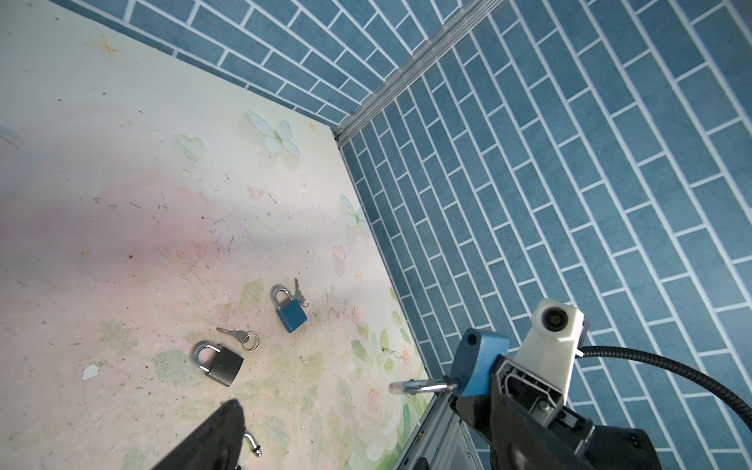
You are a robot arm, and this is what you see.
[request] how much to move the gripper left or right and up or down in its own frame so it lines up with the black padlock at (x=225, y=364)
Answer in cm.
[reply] To line the gripper up with the black padlock at (x=225, y=364) in its own frame, it should move 15.7 cm left and 15.0 cm down.
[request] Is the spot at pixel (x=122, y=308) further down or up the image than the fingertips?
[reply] In the image, the spot at pixel (x=122, y=308) appears further up.
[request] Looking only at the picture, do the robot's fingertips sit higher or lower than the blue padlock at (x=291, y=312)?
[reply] The robot's fingertips are lower in the picture.
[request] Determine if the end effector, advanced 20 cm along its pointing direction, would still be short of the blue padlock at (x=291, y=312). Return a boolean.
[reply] True
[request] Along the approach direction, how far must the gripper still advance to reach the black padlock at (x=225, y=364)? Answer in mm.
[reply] The axial distance from the jaws to the black padlock at (x=225, y=364) is 159 mm.
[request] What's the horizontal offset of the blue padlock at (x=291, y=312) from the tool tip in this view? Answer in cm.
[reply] Lining my fingers up with the blue padlock at (x=291, y=312) takes a sideways move of 10.8 cm left.
